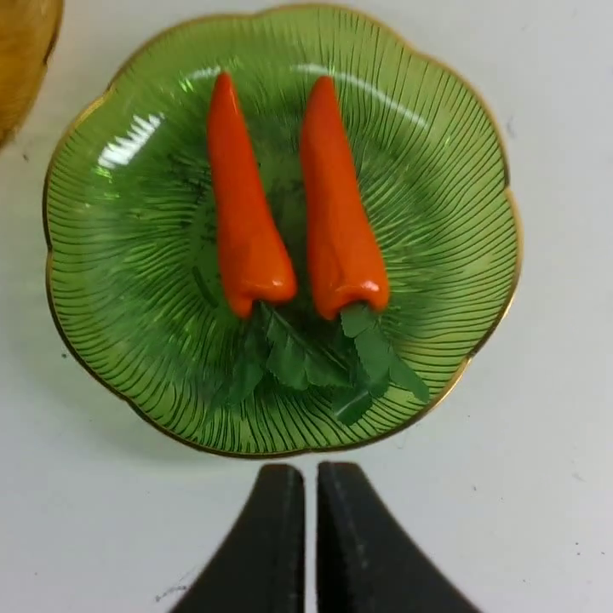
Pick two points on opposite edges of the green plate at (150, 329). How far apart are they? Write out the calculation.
Real size ≈ 24.6 cm
Opposite edges: (48, 258), (513, 204)
Size in pixels = √((513 − 48)² + (258 − 204)²) = 468 px
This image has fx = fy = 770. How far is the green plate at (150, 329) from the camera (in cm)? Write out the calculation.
Distance from the camera = focal length × real size / size in pixels = 770 × 24.6 / 468 = 40.5 cm
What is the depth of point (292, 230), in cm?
44.5
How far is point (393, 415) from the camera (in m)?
0.384
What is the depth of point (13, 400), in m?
0.432
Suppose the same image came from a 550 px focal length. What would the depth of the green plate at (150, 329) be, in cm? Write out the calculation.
Distance from the camera = focal length × real size / size in pixels = 550 × 24.6 / 468 = 28.9 cm
